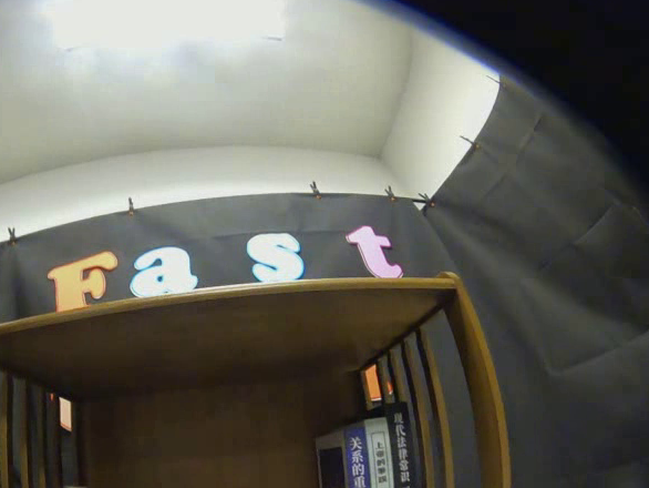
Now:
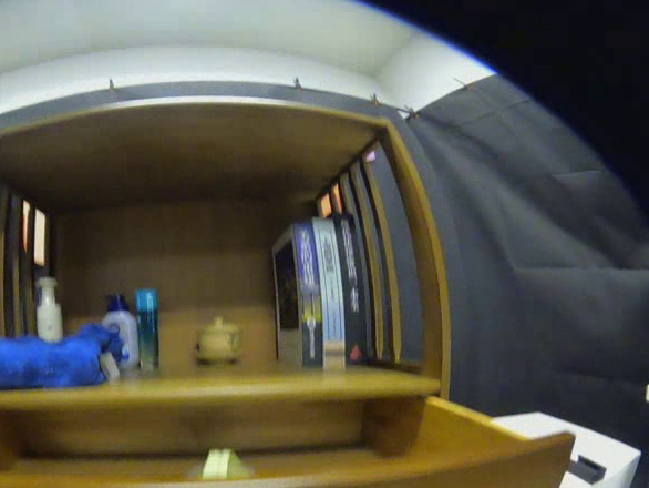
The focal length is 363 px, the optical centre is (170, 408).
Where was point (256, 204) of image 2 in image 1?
[295, 382]
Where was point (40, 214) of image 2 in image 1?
[64, 404]
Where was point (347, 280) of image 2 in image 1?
[400, 484]
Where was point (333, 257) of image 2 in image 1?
[386, 464]
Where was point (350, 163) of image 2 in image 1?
[405, 334]
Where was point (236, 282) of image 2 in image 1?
[276, 472]
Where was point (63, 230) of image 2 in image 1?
[91, 418]
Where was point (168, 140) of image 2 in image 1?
[202, 336]
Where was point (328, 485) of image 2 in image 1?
out of view
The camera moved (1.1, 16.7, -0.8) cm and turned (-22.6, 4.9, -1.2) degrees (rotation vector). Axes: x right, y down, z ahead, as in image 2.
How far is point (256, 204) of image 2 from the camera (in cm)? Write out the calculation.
Same point in image 1: (295, 382)
Lens distortion: too large to triangulate
Estimated depth ≈ 60.4 cm
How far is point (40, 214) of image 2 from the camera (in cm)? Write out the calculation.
Same point in image 1: (64, 404)
Lens distortion: too large to triangulate
Estimated depth ≈ 58.2 cm
